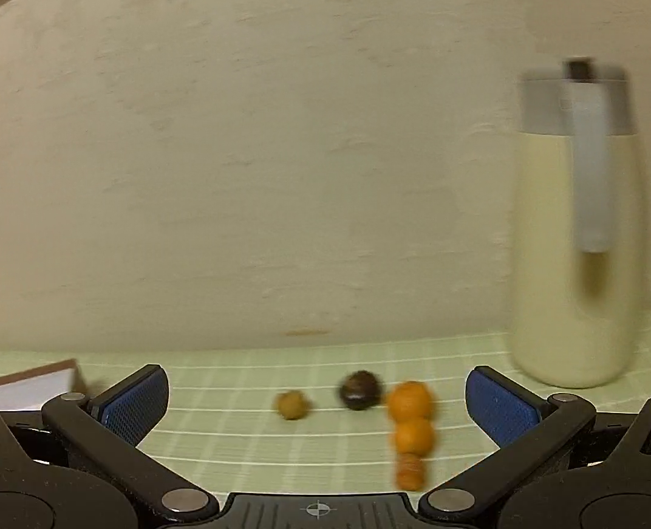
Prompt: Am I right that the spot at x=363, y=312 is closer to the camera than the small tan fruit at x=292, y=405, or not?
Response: No

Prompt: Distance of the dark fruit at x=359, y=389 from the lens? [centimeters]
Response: Approximately 37.6 cm.

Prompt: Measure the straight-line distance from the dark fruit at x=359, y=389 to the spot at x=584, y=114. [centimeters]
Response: That's roughly 27.5 cm.

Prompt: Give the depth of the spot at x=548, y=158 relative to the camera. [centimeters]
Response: Around 30.0 cm.

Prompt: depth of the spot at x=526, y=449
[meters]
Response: Around 0.071 m.

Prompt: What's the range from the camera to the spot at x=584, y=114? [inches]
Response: That's 9.6 in.

